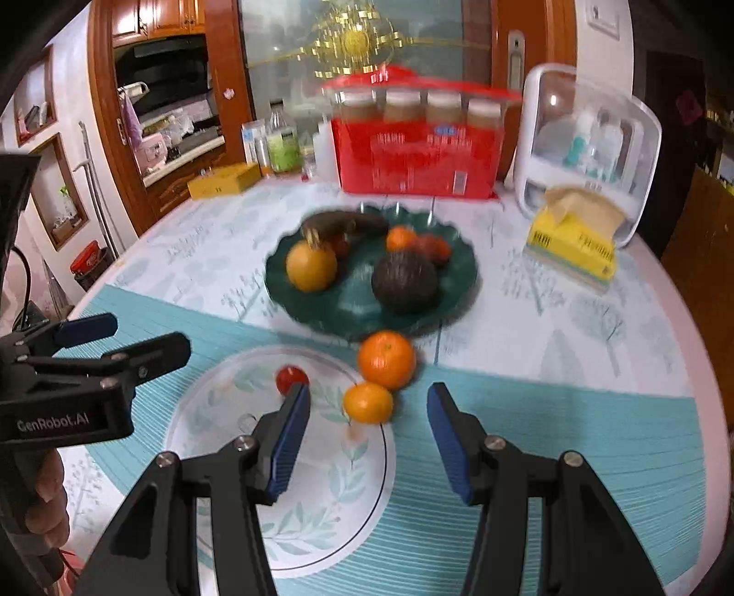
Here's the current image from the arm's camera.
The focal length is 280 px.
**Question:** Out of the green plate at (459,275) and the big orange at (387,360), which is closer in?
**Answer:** The big orange.

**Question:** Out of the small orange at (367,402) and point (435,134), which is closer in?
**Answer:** The small orange at (367,402).

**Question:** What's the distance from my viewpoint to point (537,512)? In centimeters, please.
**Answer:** Approx. 13.9cm.

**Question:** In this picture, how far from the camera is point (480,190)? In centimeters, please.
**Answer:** Approx. 43.6cm.

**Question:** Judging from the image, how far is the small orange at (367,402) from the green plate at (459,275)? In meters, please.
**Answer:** Approx. 0.175m.

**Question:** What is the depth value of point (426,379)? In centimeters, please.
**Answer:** Approx. 22.8cm.

